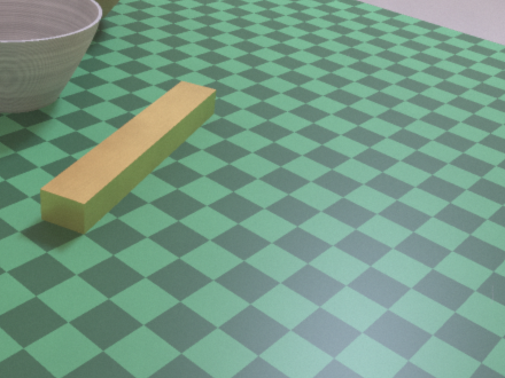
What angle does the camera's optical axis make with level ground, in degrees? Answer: 31
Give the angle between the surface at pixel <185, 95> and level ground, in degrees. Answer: 0
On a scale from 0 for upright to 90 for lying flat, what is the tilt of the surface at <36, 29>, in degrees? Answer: 27
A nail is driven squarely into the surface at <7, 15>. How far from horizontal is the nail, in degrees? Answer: 25
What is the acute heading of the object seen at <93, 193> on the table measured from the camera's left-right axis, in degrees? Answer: 69
